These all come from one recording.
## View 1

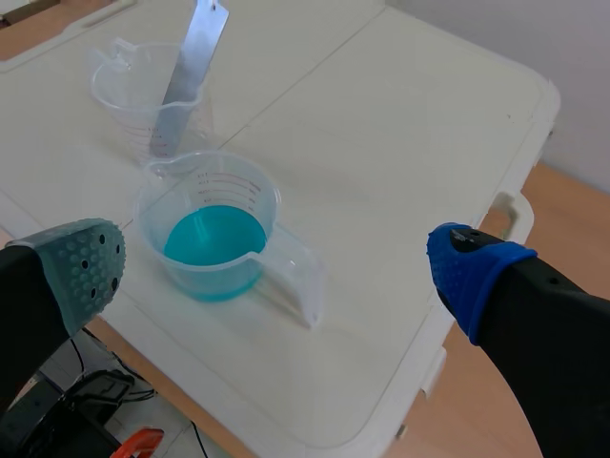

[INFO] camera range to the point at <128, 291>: 11.8 in
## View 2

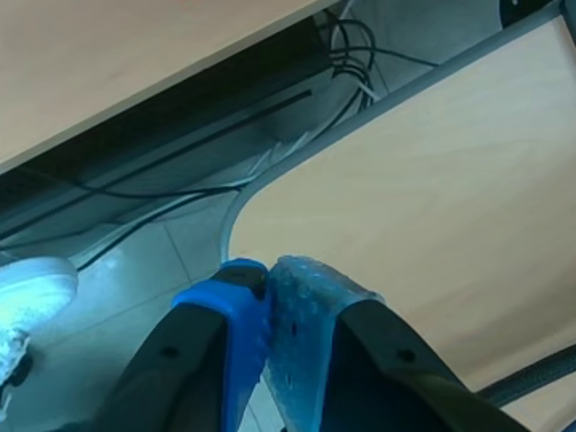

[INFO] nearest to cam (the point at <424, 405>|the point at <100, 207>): the point at <424, 405>
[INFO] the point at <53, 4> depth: 16.1 in
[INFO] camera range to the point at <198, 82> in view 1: 12.1 in
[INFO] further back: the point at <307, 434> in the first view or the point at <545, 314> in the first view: the point at <307, 434> in the first view
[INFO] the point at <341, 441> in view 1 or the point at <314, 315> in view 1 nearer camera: the point at <341, 441> in view 1
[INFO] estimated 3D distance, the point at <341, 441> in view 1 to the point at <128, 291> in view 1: 7.8 in
